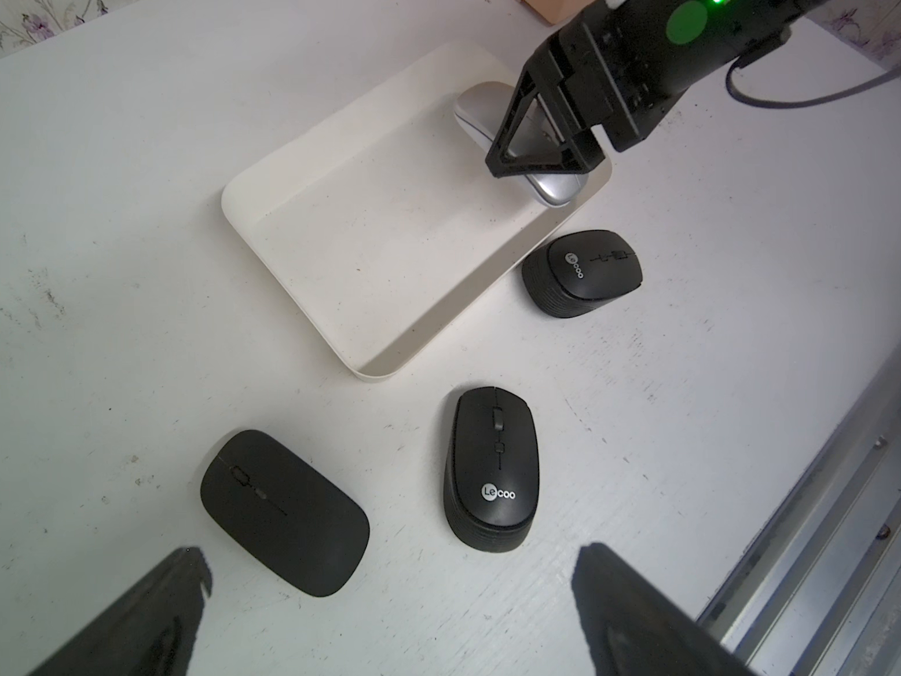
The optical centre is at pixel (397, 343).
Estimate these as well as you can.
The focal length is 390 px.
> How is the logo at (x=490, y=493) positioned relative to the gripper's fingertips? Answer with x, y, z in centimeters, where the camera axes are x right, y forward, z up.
(5.8, 14.3, -3.6)
